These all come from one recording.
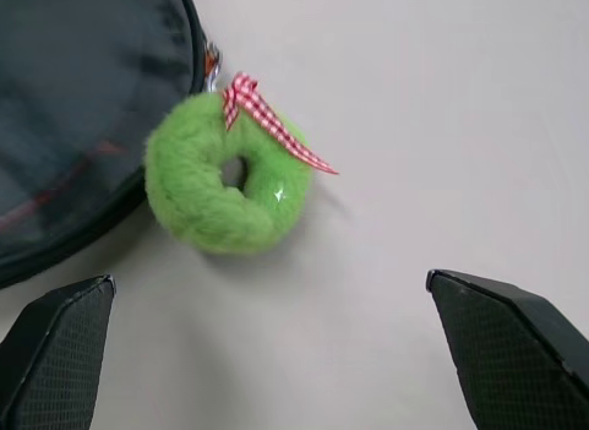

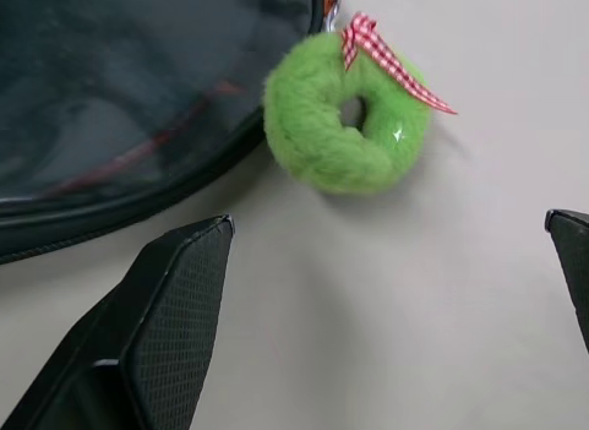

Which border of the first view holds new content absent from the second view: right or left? Right
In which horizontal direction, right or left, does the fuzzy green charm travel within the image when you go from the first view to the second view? Right
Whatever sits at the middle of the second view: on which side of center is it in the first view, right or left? Left
